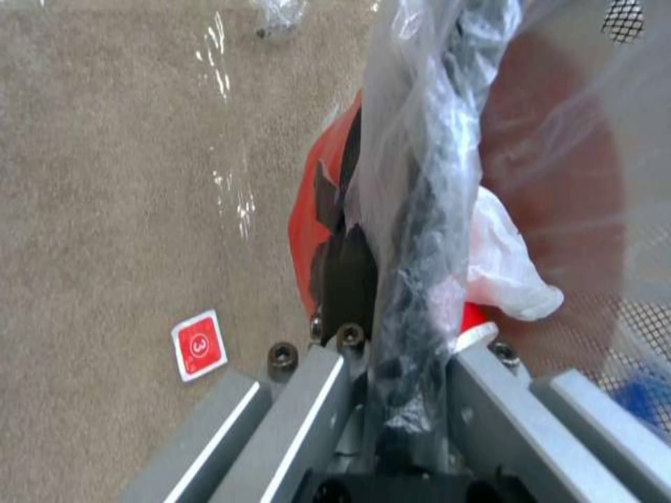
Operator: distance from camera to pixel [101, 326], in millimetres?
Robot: 361 mm.
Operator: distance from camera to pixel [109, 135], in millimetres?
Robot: 381 mm.
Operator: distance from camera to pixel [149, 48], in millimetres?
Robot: 404 mm.
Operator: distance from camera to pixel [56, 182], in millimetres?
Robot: 361 mm.
